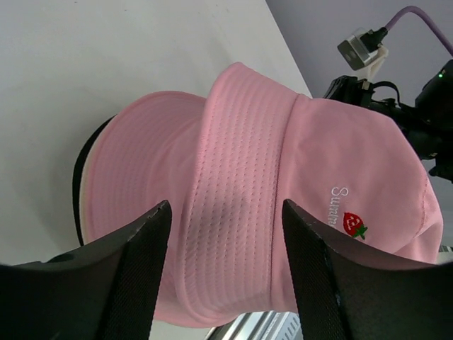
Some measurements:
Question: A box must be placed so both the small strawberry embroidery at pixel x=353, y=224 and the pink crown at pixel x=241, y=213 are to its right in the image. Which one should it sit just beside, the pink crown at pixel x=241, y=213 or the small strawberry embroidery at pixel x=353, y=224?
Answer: the pink crown

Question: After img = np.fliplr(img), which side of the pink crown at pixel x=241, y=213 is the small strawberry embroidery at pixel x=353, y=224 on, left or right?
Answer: left

